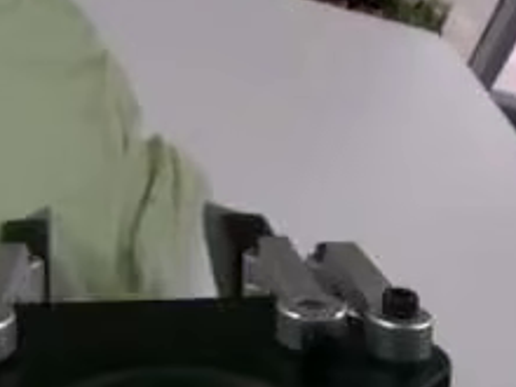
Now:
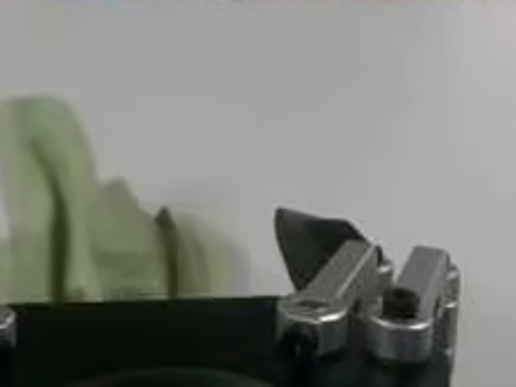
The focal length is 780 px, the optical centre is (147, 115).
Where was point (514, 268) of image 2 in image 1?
[354, 214]
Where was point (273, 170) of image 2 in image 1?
[196, 106]
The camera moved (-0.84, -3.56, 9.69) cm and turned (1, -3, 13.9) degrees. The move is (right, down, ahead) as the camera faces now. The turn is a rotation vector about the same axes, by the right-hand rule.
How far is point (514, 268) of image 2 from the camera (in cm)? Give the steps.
In image 1: (354, 214)
Lens distortion: small
Without the rotation = (354, 214) rotated by (-1, 3, -13.9) degrees = (418, 171)
Shift in y = 171 - 268 = -97 px
Pixels from centre = 171 - 115 = 56 px
Depth = (focal length * move down - pixels from centre * move ahead) / shift = (780 * (-3.56) - 56 * 9.69) / (-97) = (-2776.8 - 542.64) / (-97) = -3319.44 / (-97) = 34.2 cm
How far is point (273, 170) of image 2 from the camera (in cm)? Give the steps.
In image 1: (196, 106)
Lens distortion: small
Without the rotation = (196, 106) rotated by (-1, 3, -13.9) degrees = (235, 103)
Shift in y = 103 - 170 = -67 px
Pixels from centre = 103 - 115 = -12 px
Depth = (focal length * move down - pixels from centre * move ahead) / shift = (780 * (-3.56) - (-12) * 9.69) / (-67) = (-2776.8 - (-116.28)) / (-67) = -2660.52 / (-67) = 39.7 cm
